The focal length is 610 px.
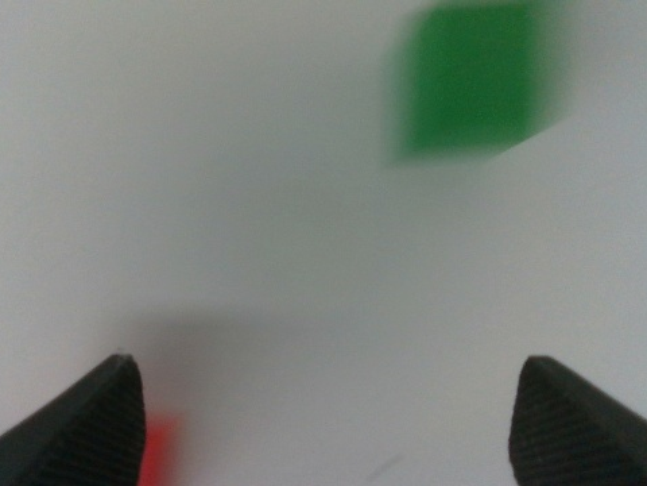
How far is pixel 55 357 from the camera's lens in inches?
10.50

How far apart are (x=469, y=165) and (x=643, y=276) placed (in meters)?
0.09

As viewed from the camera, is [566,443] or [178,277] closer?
[566,443]

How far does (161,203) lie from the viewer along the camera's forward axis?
10.75 inches

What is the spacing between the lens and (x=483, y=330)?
0.28 m

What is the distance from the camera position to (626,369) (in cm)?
28.4

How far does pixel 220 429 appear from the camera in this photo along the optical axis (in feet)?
0.89

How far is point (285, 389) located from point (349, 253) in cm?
6.8

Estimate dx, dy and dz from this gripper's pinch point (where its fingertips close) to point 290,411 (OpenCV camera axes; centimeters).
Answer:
(-1.4, 4.3, 15.5)

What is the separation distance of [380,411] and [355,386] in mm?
16

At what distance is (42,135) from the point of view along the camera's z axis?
0.27 m

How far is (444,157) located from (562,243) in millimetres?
66

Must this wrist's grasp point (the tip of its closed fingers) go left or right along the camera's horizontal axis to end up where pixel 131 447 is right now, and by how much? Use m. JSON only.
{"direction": "left", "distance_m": 0.035}

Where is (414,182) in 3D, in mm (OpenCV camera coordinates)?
(41, -27, 281)

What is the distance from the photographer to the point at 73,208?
0.27 metres

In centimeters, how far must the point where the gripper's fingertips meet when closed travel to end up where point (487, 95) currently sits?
16.5

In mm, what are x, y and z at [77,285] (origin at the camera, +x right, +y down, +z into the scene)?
(-111, 19, 269)

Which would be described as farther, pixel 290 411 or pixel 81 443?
pixel 290 411

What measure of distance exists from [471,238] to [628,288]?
2.92 inches

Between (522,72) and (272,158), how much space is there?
10.9 centimetres

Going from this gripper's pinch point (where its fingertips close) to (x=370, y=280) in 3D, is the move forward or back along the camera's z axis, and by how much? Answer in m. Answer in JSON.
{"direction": "forward", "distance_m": 0.159}

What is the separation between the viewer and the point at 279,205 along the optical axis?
0.908ft

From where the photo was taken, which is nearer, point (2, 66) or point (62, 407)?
point (62, 407)

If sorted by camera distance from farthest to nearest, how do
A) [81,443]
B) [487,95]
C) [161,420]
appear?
[161,420]
[487,95]
[81,443]

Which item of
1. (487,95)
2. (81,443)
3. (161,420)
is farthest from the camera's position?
(161,420)

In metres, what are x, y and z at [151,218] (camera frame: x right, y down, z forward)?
(-0.078, -0.011, 0.273)

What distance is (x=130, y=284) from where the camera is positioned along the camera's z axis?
27.0cm
